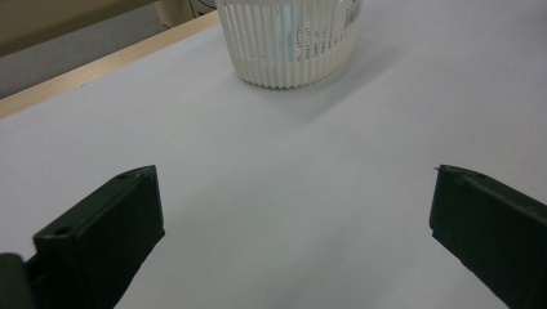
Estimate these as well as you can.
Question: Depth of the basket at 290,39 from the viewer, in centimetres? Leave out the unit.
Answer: 23.7

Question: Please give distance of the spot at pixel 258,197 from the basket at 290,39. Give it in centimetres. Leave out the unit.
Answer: 13.6

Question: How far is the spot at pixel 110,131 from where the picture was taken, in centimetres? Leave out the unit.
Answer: 26.7

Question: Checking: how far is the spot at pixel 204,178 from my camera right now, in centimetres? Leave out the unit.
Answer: 22.2

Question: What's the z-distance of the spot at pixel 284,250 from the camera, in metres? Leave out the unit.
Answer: 0.177

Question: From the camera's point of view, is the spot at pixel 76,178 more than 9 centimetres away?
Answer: Yes

